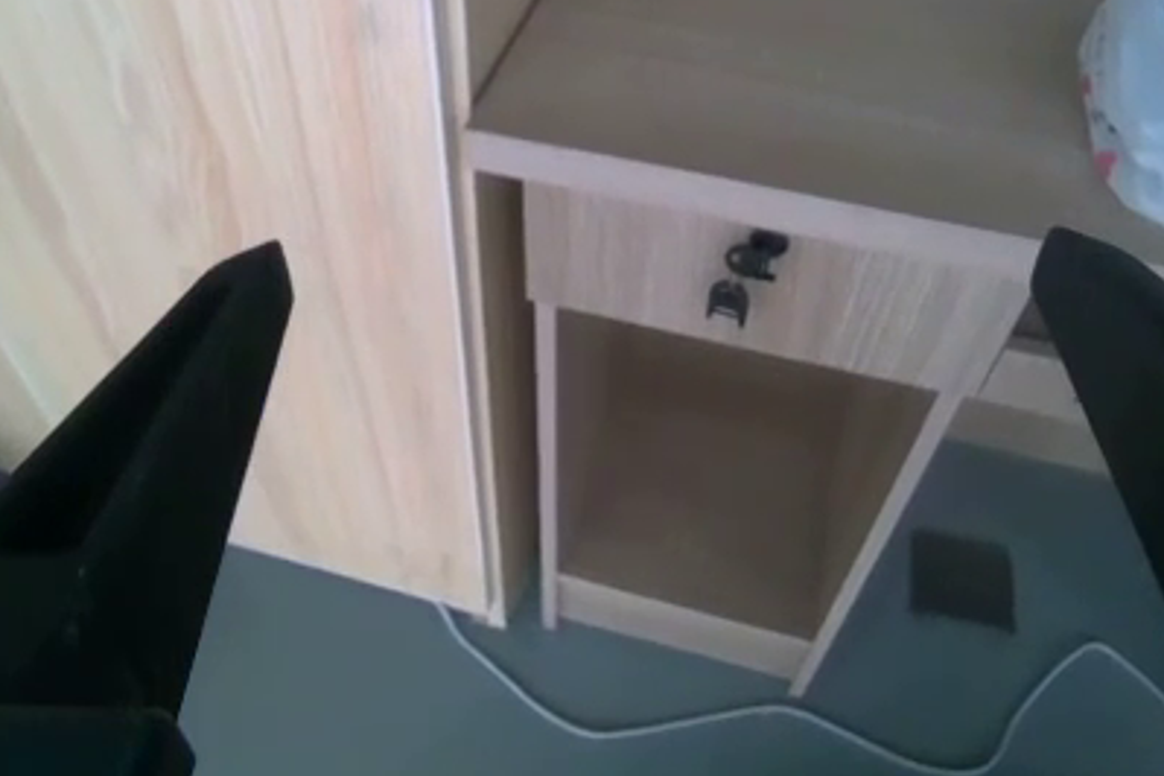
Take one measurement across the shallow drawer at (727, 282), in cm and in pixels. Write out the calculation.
True size: about 28.4 cm
Endpoints: (527, 241), (998, 339)
Size in pixels = sqrt((998 - 527)^2 + (339 - 241)^2) = 481 px
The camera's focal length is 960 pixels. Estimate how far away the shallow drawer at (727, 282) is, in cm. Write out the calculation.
Distance from the camera = focal length * true size / size in pixels = 960 * 28.4 / 481 = 56.7 cm
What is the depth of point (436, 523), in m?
0.856
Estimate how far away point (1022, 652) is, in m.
1.040
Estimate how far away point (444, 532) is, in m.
0.866
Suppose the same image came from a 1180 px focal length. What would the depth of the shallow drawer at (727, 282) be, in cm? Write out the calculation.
Distance from the camera = focal length * true size / size in pixels = 1180 * 28.4 / 481 = 69.7 cm
